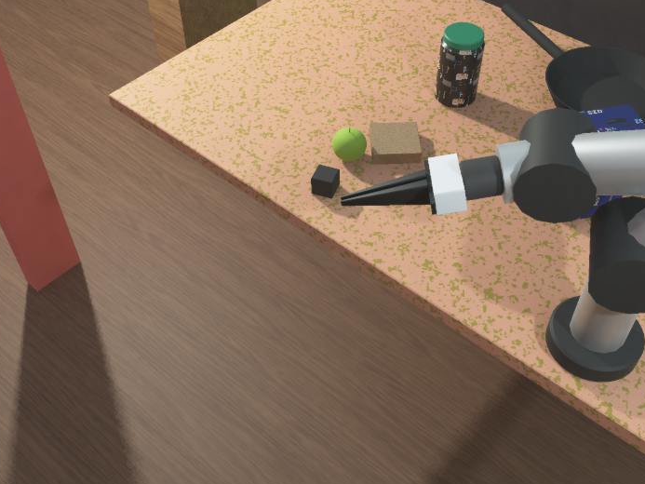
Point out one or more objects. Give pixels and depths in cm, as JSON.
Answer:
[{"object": "pan", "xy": [601, 76], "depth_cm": 152.0}, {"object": "box", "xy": [395, 142], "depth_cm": 136.1}, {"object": "block", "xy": [325, 181], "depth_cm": 127.8}, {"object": "jar", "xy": [459, 64], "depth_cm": 138.4}]

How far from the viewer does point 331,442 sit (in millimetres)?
1843

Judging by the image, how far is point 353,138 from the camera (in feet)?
4.351

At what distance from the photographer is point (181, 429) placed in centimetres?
187.0

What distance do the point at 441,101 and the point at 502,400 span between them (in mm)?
835

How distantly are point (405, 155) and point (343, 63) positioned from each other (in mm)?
320

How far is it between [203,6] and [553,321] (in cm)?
162.9

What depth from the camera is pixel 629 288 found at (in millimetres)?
919

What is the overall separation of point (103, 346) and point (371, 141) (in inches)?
41.39

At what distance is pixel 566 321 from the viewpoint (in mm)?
1084

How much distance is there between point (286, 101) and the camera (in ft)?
4.861

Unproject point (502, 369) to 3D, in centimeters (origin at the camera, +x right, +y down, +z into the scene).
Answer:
(46.5, 32.9, 197.6)

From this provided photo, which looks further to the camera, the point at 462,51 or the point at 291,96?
the point at 291,96

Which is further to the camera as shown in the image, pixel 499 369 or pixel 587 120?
pixel 499 369

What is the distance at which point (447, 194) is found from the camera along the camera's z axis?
3.119 ft

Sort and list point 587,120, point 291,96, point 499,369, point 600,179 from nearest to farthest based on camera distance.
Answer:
1. point 600,179
2. point 587,120
3. point 291,96
4. point 499,369

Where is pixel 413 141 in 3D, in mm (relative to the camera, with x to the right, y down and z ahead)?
(162, -178, 1362)

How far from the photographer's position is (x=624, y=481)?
176.8 centimetres
